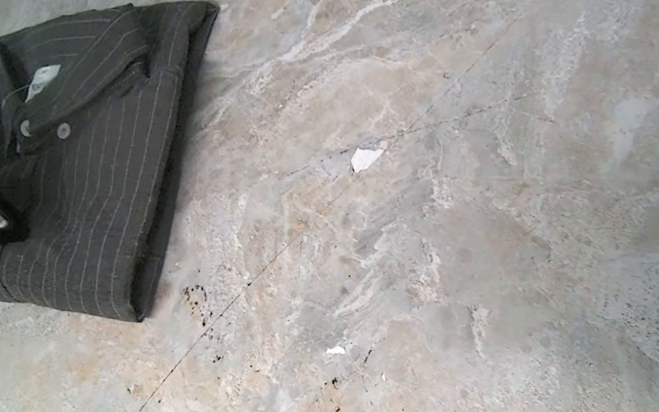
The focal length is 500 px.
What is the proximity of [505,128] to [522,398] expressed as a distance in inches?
5.50

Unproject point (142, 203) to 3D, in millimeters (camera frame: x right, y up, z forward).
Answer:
(-124, -1, 345)

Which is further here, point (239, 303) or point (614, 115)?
point (239, 303)

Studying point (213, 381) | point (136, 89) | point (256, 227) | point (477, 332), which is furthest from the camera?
point (136, 89)

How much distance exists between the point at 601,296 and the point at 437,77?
0.155m

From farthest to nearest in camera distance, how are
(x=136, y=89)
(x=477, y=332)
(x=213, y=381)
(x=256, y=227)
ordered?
(x=136, y=89), (x=256, y=227), (x=213, y=381), (x=477, y=332)

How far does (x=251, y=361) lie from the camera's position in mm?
295

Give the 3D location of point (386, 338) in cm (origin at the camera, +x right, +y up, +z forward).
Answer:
(3.2, -6.9, 26.7)

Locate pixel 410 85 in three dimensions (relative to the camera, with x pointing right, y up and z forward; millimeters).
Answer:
(52, 67, 324)

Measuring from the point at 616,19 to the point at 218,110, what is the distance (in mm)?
260

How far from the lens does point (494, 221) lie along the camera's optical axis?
0.882 feet

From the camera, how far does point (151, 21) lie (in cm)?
41.6

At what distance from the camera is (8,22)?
0.556 m

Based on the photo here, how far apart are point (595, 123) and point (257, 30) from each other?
0.811 feet

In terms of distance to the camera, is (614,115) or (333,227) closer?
(614,115)

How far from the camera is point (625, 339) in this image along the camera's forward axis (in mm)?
221

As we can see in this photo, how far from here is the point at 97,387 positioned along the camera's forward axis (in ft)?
1.100

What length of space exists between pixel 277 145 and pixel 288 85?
0.043 metres

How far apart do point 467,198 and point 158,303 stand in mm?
213

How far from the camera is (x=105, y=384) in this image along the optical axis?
0.333 meters

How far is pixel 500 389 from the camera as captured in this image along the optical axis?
0.767ft

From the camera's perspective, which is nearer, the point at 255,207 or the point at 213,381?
the point at 213,381

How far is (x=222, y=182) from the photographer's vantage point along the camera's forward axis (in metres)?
0.358
